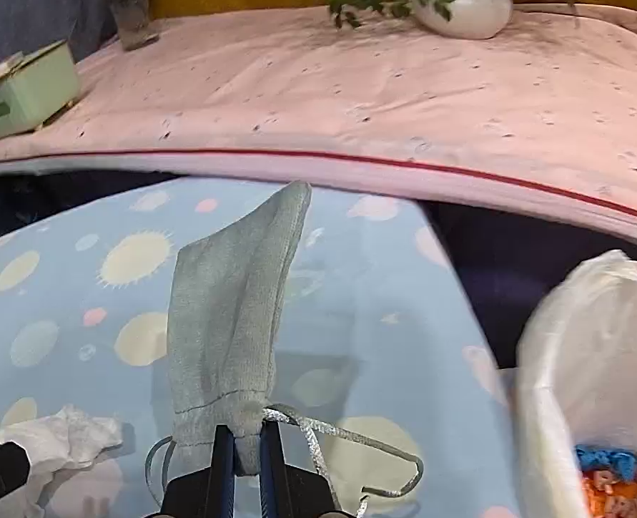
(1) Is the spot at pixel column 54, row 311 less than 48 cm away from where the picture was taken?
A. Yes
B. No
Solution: A
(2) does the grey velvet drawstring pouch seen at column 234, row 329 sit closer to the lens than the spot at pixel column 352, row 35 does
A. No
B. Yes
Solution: B
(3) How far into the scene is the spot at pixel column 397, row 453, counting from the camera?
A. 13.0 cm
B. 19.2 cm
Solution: B
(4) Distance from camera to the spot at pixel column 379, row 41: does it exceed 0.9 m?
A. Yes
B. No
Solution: B
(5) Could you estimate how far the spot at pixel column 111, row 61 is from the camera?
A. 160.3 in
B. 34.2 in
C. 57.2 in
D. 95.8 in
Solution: B
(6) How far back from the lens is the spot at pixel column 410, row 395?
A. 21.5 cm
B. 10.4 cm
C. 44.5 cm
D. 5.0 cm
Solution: A
